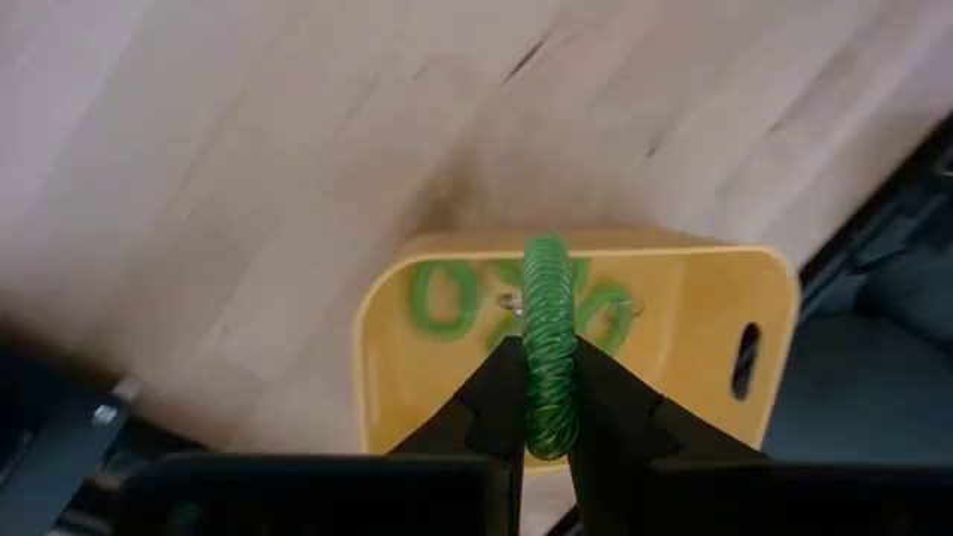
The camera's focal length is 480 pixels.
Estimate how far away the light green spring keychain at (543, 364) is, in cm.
9.9
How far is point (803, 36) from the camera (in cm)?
26.2
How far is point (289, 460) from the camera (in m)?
0.035
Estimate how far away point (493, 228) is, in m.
0.271
